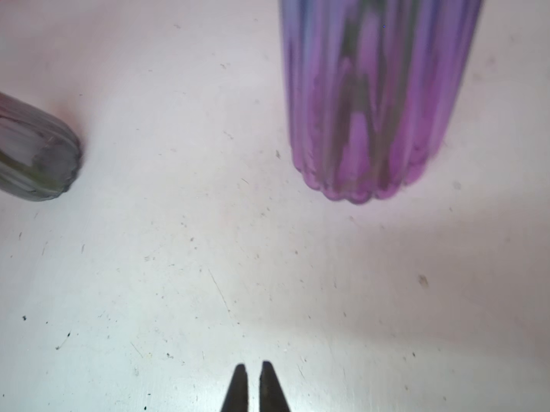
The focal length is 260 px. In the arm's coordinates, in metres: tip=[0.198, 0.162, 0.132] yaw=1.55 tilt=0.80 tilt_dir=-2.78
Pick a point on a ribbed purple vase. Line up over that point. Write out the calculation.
Ribbed purple vase: at (375, 56)
Going straight down, the gripper lands at: (301, 337)
Offset right in the picture ≈ 0.056 m
Offset up in the picture ≈ 0.109 m
Picture right, in the arm's axes = (cos(yaw), sin(yaw)) = (cos(1.55), sin(1.55)) = (0.021, 1.000)
Picture up, in the arm's axes = (-sin(yaw), cos(yaw)) = (-1.000, 0.021)
Move = offset right × picture right + offset up × picture up = 0.056 × (0.021, 1.000) + 0.109 × (-1.000, 0.021) = (-0.108, 0.058) m
Target = tip + move = (0.198, 0.162) + (-0.108, 0.058) = (0.090, 0.220) m
Distance to move = √((-0.108)² + 0.058²) = 0.123 m
Lined up before the move (within 0.02 m)? 0.123 ≥ 0.02, so no
